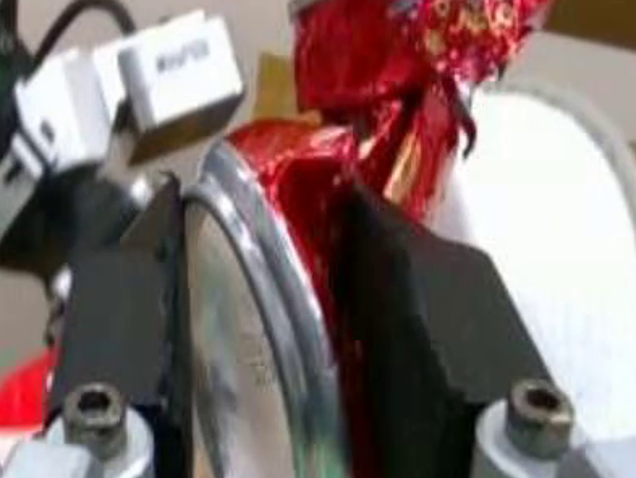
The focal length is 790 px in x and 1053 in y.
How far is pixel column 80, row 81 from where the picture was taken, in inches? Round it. 9 inches
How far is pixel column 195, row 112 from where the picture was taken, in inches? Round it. 10 inches
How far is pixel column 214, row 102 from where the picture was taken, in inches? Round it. 10 inches
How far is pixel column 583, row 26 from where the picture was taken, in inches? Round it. 32 inches
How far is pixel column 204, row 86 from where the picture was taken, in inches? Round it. 10 inches
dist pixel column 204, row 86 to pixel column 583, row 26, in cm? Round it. 66 centimeters
